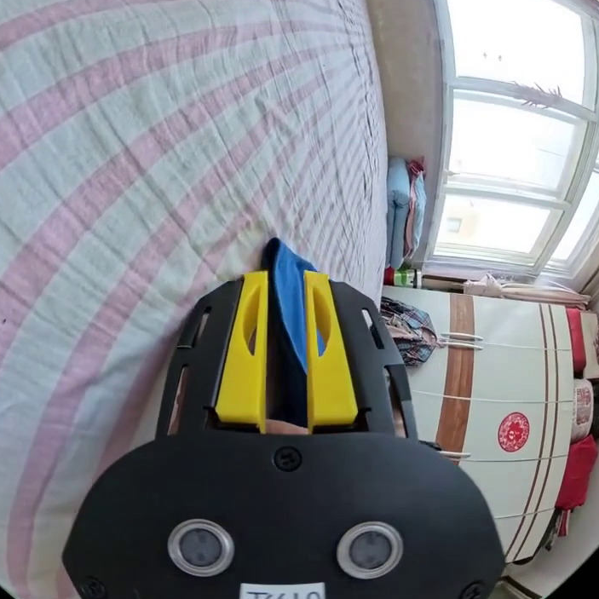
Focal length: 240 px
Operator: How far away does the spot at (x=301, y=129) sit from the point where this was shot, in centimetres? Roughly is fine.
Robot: It's roughly 30 centimetres from the lens.
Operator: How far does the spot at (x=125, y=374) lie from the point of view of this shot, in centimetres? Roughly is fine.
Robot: The camera is 12 centimetres from the spot at (x=125, y=374).
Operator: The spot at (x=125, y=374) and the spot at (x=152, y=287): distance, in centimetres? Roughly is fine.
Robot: Looks like 6 centimetres.
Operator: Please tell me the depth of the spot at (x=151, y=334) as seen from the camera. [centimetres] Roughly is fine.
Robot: I'd say 14 centimetres.
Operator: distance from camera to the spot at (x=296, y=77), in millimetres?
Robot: Somewhere near 246 millimetres.
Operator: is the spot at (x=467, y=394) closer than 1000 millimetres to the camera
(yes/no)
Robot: no
